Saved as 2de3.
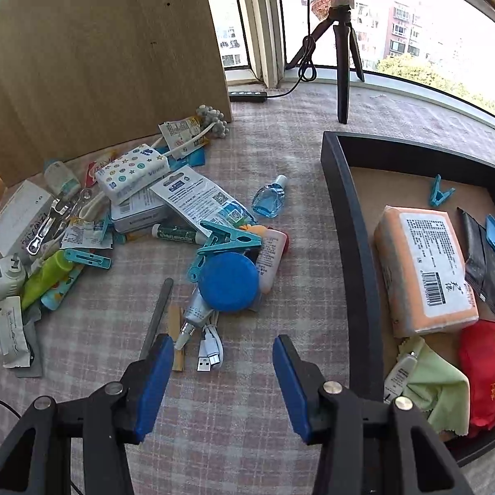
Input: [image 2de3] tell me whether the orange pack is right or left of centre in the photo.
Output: Right.
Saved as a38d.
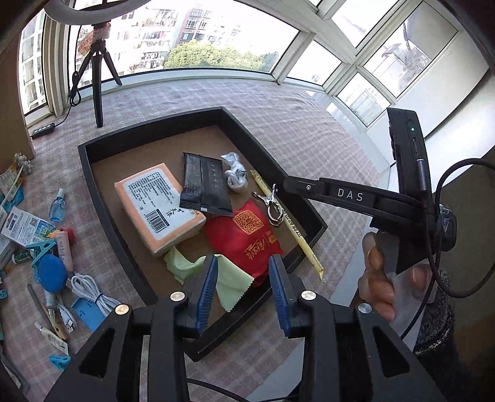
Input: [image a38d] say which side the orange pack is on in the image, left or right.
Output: Left.
